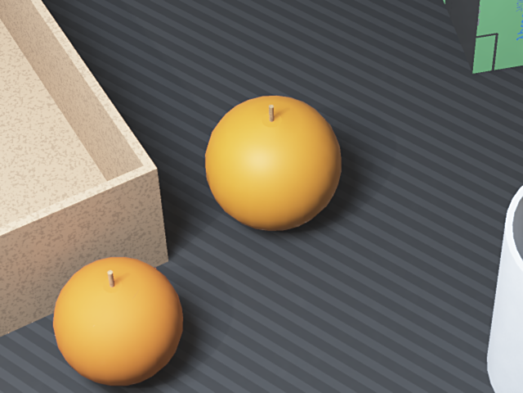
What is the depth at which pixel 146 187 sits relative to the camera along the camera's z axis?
0.793 meters

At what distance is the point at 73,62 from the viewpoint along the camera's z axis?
837mm

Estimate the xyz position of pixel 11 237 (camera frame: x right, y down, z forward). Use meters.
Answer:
(-0.121, 0.020, 0.767)

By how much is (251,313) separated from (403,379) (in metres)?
0.087

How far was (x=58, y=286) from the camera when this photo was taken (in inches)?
31.96

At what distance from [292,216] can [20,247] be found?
0.471ft

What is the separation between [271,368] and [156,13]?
27.1 cm

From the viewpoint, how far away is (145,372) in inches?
30.21

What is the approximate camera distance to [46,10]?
86.4 cm

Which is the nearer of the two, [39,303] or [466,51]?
[39,303]

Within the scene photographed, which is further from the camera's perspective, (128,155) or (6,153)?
(6,153)

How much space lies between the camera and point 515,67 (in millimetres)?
930

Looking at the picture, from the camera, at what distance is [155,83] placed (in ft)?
3.051

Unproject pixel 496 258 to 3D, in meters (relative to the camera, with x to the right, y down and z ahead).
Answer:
(0.125, 0.033, 0.839)

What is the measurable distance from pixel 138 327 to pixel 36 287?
0.076m

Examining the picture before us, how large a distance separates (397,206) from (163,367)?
16.9cm

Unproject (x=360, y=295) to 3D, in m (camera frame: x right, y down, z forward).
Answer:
(0.052, 0.052, 0.825)

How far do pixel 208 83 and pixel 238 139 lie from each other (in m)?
0.121

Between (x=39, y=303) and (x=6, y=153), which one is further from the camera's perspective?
(x=6, y=153)

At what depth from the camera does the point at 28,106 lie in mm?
917

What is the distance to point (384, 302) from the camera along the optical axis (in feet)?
2.697
